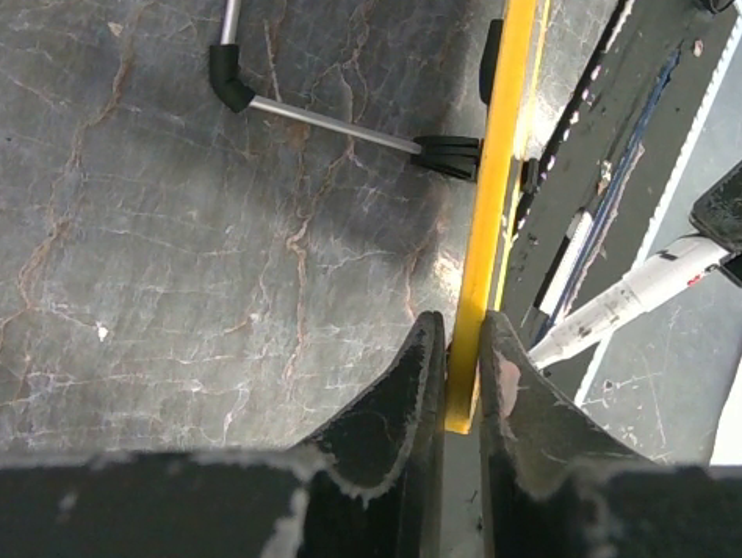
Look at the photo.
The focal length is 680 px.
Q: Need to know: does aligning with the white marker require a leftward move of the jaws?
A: no
